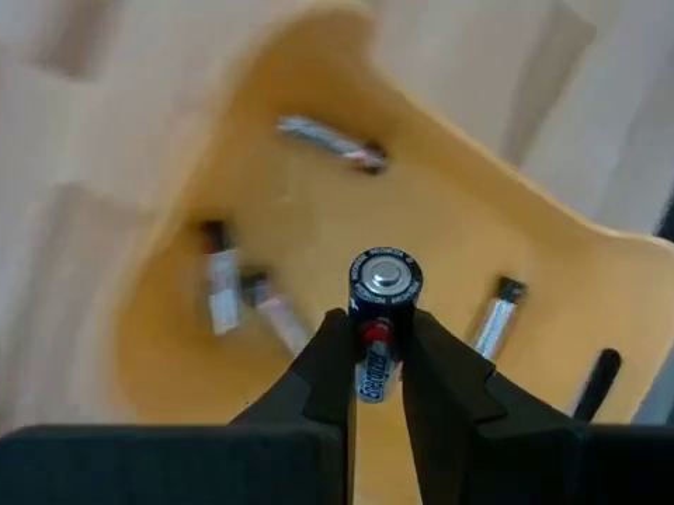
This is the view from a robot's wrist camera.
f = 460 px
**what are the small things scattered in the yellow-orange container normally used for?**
they're normally used to power small electronic devices.

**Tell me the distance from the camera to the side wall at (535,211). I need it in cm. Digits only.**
23.2

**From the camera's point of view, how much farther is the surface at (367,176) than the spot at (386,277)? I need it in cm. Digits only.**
13.3

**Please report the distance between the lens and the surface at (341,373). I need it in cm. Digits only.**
7.3

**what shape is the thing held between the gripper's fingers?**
a cylinder

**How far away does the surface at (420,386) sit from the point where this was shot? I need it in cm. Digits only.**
8.4

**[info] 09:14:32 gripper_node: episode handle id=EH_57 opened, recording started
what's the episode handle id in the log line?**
EH_57

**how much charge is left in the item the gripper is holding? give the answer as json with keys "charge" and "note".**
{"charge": null, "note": "can't tell from a photo"}

